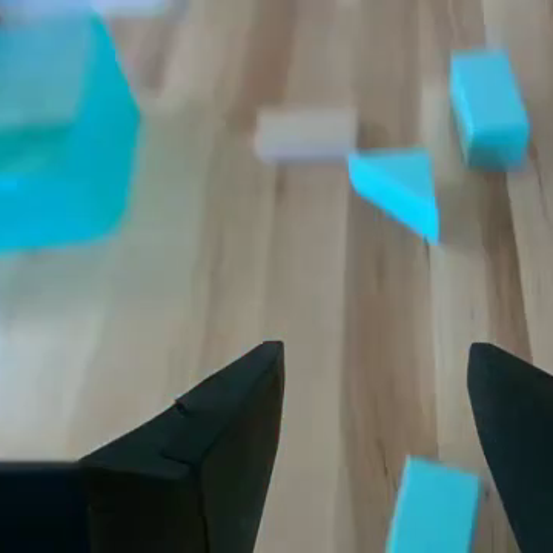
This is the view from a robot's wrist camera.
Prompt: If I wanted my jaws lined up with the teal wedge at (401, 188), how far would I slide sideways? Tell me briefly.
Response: For the teal wedge at (401, 188): 0.020 metres to the right.

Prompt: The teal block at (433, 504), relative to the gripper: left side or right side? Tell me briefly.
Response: My answer: right.

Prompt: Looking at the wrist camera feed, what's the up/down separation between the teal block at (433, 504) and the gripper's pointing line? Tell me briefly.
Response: 0.101 metres down.

